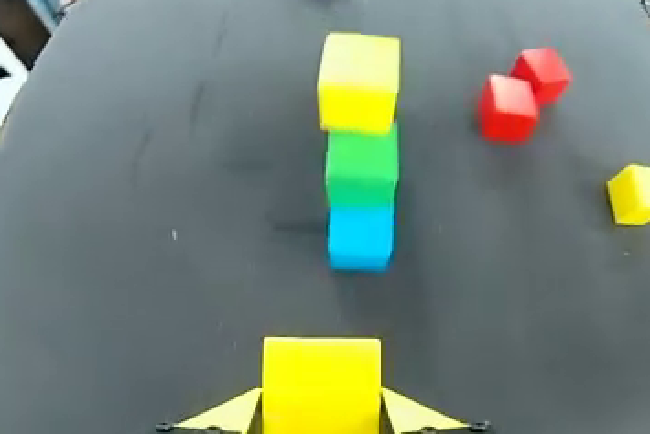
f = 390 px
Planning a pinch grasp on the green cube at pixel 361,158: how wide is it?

Somewhere near 0.030 m.

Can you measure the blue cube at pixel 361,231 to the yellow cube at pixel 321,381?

Roughly 0.095 m.

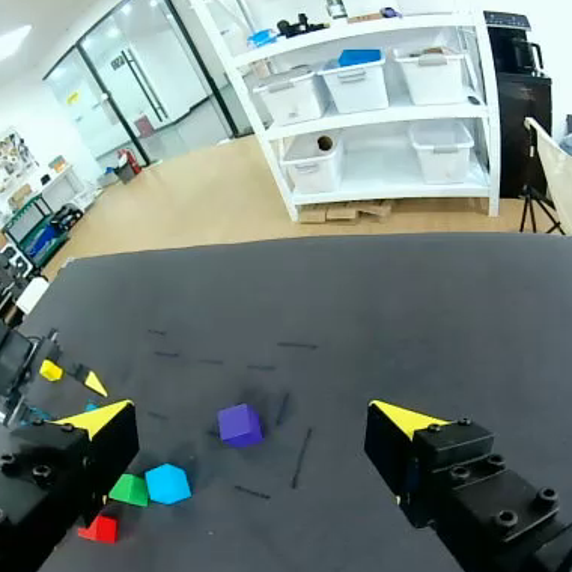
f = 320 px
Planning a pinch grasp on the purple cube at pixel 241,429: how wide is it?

Somewhere near 0.035 m.

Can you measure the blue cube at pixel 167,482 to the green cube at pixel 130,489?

Roughly 0.048 m.

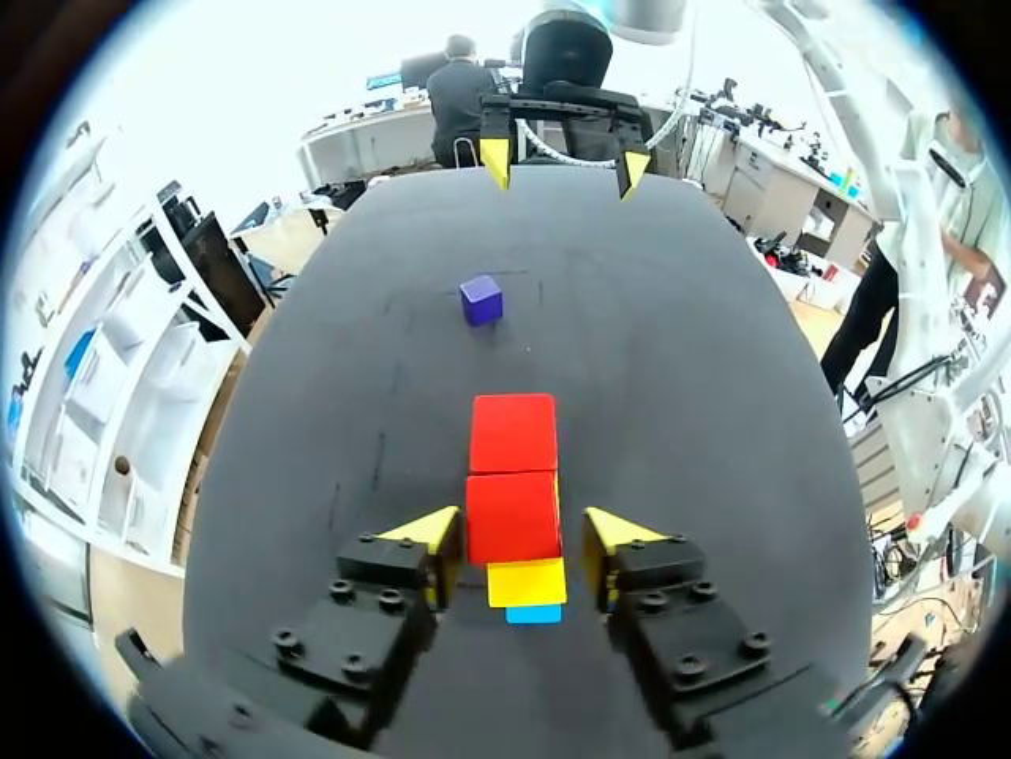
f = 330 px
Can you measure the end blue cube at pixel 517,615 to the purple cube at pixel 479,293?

Roughly 0.254 m.

